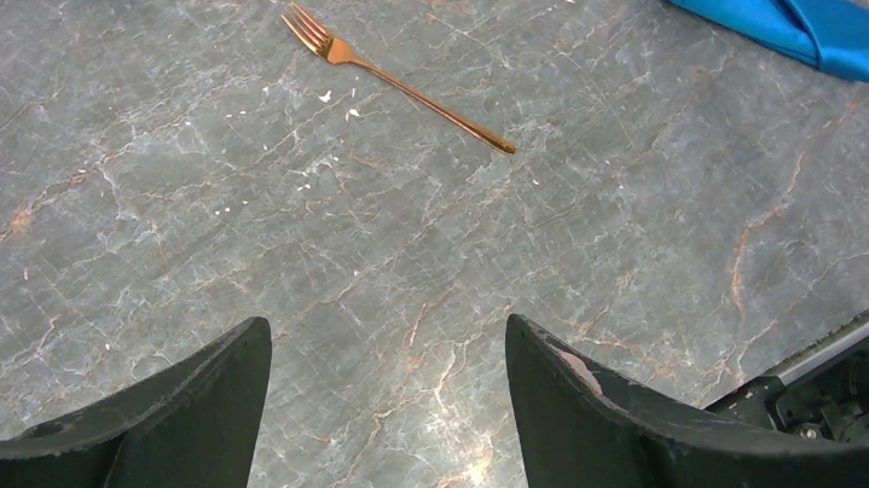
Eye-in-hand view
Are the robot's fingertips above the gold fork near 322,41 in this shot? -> no
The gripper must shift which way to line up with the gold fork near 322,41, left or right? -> left
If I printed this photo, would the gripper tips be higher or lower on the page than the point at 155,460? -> higher
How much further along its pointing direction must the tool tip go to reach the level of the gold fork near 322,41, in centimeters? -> 32.3
